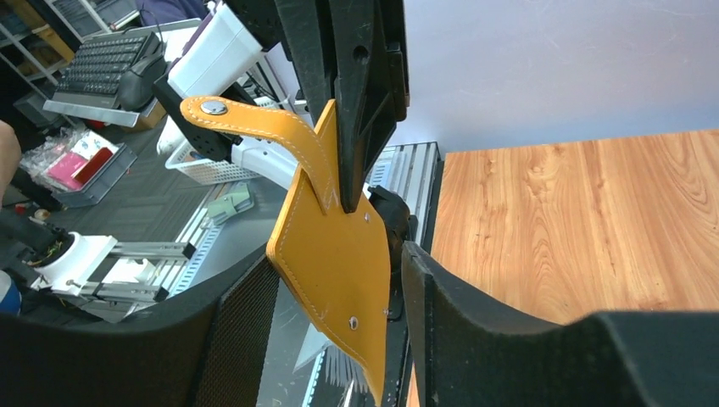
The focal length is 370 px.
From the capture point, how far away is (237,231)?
80.1 cm

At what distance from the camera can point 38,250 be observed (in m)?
0.797

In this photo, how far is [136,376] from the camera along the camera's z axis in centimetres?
5.4

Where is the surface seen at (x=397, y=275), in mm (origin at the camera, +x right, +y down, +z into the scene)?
(64, 116, 566)

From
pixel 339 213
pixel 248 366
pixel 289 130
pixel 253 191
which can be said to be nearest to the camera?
pixel 248 366

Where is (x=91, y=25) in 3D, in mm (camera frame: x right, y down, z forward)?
(-2532, -1690, 3460)

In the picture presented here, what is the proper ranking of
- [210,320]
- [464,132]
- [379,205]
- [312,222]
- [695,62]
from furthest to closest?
[464,132] → [695,62] → [379,205] → [312,222] → [210,320]

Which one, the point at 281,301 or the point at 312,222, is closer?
the point at 312,222

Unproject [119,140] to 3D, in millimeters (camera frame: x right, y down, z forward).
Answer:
(-2497, -645, 3823)

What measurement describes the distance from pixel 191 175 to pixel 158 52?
40.0cm

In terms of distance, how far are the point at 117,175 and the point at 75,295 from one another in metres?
2.877

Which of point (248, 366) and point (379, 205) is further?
point (379, 205)

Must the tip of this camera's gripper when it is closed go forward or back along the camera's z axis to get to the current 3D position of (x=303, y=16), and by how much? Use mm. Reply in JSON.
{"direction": "forward", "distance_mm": 29}

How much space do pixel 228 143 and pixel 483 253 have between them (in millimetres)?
407

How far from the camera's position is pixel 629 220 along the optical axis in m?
0.519

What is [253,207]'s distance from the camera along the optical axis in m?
0.843

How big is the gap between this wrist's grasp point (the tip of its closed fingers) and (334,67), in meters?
0.099

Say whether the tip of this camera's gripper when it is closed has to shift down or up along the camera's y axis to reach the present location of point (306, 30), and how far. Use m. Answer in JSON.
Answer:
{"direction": "up", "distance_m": 0.105}

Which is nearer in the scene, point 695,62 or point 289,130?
point 289,130

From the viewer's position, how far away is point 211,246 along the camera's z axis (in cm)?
79.9

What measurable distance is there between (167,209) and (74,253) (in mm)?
1859

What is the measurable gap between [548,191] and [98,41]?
882 mm

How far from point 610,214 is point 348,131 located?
0.519 meters

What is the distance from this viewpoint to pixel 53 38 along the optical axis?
11.864ft

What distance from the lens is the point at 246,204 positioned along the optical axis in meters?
0.837

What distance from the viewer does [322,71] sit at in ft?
0.608

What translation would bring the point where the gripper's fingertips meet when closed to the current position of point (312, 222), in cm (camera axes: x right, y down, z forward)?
(-1.2, -1.1, 0.3)
